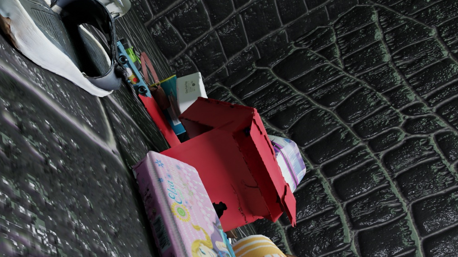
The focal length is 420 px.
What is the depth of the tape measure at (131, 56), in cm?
86.3
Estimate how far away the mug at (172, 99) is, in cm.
93.4
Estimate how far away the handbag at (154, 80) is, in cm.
85.1
